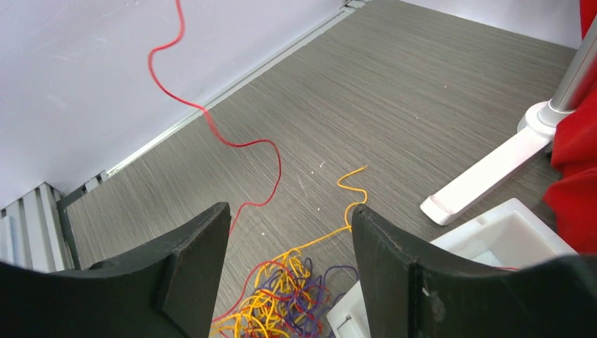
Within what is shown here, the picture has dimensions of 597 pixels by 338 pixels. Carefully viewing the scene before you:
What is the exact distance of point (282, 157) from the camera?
1.417 feet

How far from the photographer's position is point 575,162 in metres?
0.257

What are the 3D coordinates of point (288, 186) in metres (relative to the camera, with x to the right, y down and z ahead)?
(-0.008, 0.019, 0.399)

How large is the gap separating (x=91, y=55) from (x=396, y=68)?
478mm

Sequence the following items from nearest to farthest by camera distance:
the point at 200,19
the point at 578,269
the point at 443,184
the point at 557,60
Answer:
the point at 578,269
the point at 443,184
the point at 557,60
the point at 200,19

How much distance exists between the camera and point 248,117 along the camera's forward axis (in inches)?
19.67

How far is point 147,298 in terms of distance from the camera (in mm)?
67

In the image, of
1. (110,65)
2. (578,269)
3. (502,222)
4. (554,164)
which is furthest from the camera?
(110,65)

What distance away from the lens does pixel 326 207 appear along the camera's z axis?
36.8 centimetres

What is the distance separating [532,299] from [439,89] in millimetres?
452

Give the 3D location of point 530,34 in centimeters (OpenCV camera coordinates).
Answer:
(35.6, -20.9, 45.4)

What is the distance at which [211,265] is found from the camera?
117 mm

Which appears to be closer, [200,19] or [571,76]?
[571,76]

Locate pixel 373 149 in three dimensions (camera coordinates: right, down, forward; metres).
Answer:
(0.104, -0.030, 0.400)

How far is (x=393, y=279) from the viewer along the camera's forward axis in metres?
0.087

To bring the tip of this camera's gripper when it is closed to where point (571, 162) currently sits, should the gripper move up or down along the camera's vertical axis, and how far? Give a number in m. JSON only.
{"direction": "up", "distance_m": 0.027}

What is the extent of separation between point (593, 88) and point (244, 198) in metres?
0.385

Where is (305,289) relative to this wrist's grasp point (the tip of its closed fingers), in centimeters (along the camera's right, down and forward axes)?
(1.4, 9.7, 15.1)

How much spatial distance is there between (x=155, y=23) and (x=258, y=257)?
0.419 meters

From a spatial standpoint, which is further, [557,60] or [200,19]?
[200,19]

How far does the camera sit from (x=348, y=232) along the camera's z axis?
34.2cm

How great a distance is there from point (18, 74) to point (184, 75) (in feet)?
0.788

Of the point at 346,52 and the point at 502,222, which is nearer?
the point at 502,222

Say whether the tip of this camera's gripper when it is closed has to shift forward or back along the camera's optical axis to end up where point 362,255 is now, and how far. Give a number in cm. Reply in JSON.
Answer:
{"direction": "back", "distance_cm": 2.4}

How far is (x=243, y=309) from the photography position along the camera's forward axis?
279 millimetres

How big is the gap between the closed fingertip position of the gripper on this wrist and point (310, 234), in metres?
0.211

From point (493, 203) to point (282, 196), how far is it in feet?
0.780
